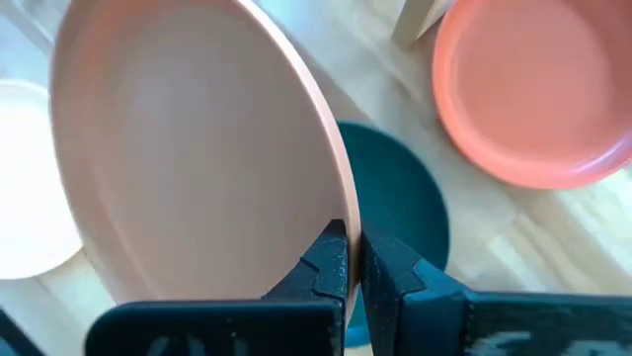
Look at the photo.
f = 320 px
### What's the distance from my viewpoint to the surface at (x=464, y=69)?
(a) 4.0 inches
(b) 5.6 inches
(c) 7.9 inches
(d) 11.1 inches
d

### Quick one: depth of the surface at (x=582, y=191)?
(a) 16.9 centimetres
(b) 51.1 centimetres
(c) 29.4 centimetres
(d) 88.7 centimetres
c

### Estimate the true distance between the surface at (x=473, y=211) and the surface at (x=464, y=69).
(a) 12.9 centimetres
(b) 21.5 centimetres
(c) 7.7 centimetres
a

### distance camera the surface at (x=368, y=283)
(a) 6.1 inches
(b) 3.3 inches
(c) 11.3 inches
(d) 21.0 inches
b

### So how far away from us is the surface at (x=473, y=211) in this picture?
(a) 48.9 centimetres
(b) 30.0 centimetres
b

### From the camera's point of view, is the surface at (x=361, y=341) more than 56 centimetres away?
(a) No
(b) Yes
a

